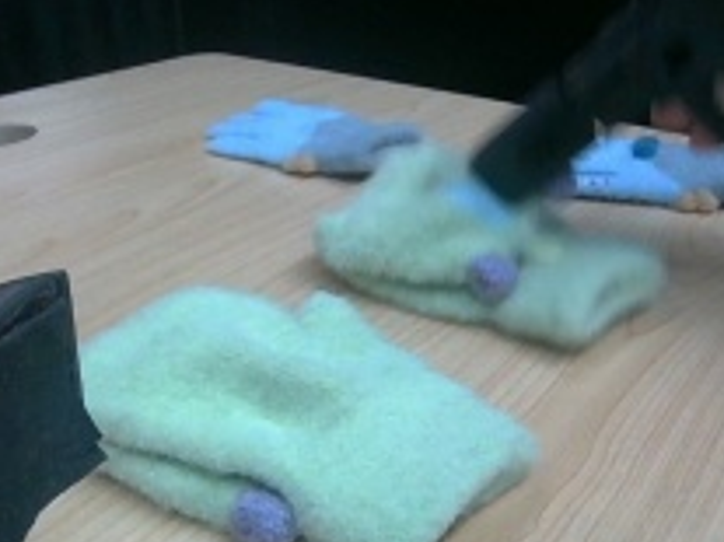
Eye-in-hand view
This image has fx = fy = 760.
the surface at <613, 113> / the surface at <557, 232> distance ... 5.5 cm
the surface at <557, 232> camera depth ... 27.3 cm
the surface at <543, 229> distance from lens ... 26.9 cm
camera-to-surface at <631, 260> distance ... 26.5 cm
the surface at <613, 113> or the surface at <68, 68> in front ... the surface at <613, 113>
